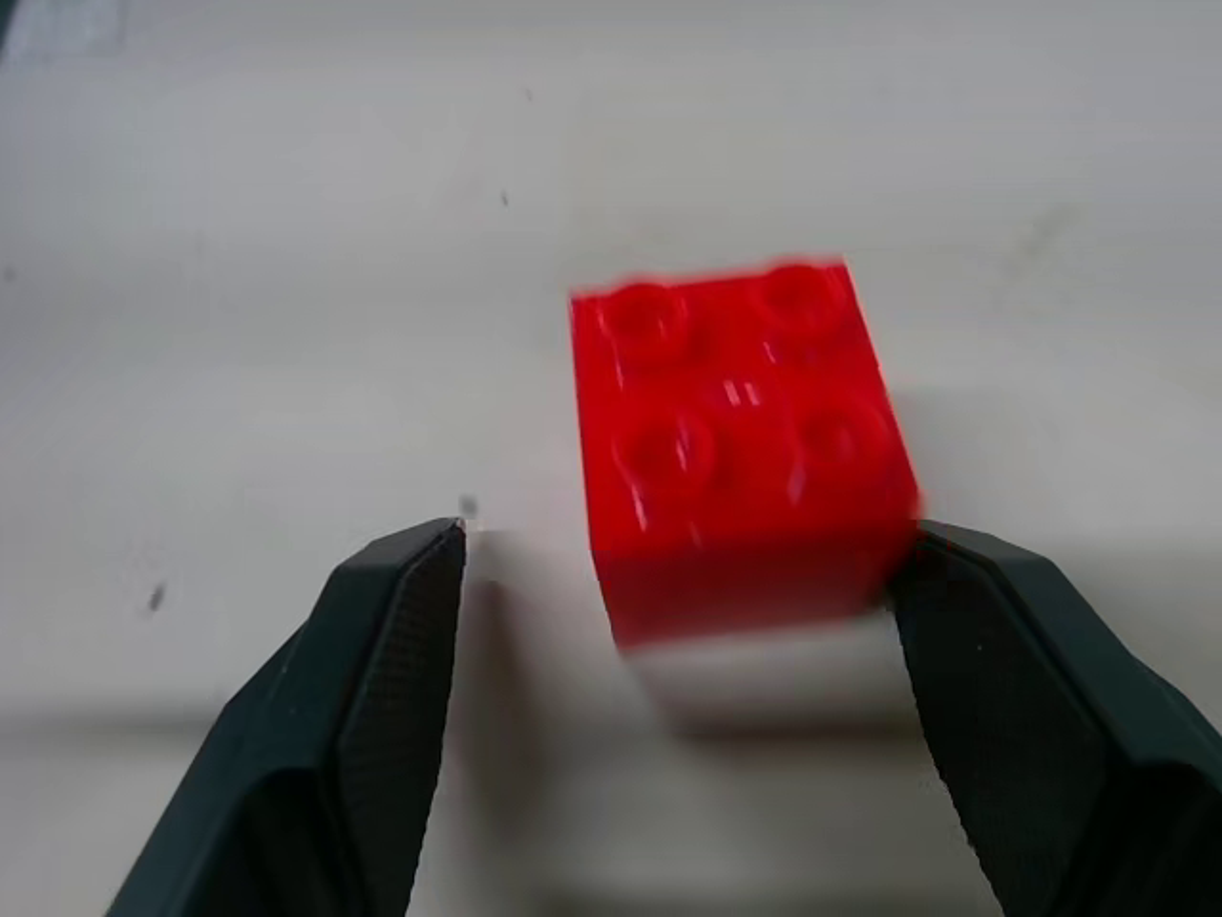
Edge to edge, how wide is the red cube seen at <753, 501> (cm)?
3.4
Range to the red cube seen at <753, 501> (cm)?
7.8
